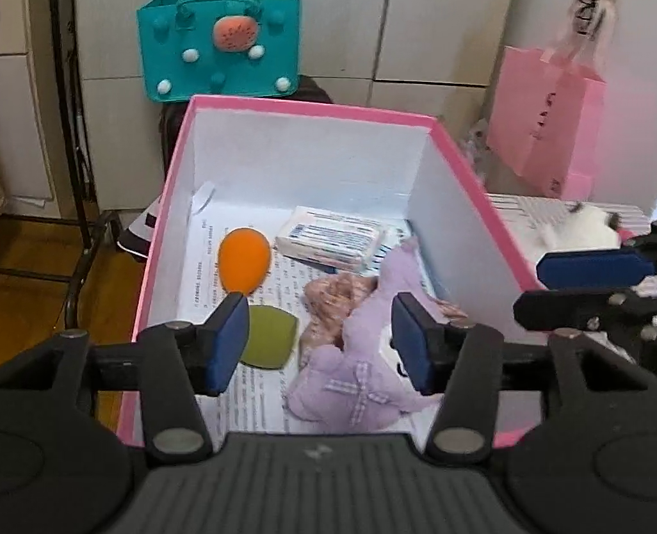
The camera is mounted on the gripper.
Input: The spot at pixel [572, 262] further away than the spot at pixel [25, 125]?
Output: no
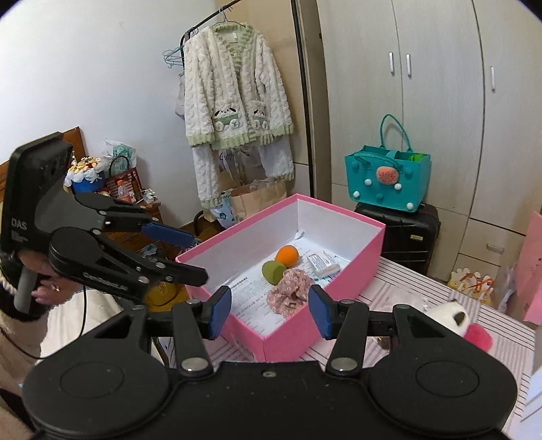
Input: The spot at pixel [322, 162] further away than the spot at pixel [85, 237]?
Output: yes
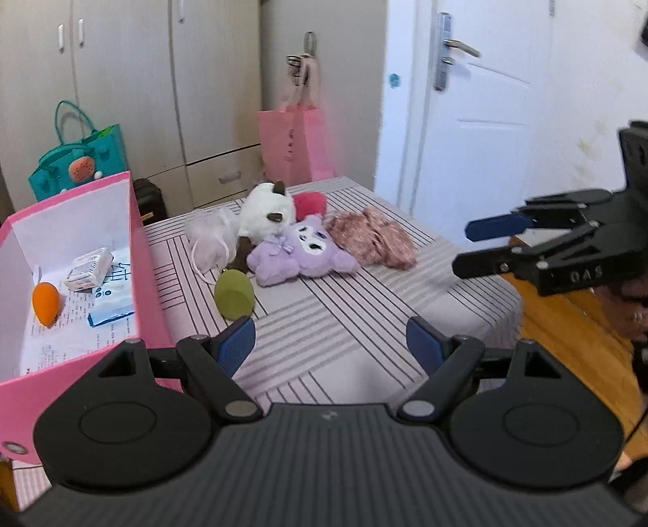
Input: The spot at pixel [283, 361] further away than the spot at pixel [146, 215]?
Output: no
